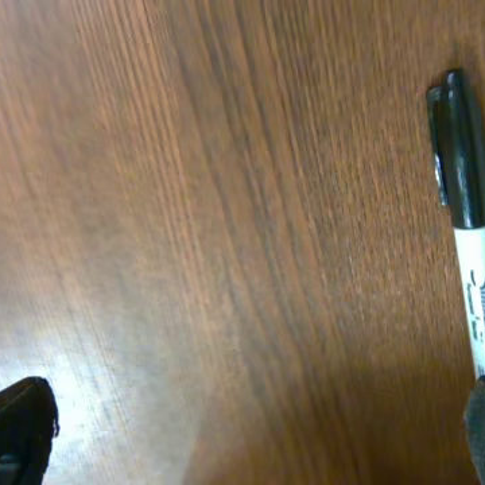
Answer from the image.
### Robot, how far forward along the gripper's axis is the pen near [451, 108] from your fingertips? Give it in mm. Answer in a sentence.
The pen near [451, 108] lies ahead of the gripper tips, along the gripper axis, by 72 mm.

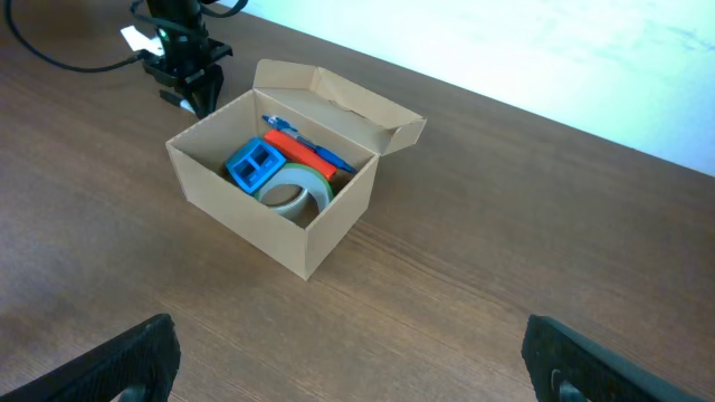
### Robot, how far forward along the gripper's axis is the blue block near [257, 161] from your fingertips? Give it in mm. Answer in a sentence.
The blue block near [257, 161] lies ahead of the gripper tips, along the gripper axis, by 315 mm.

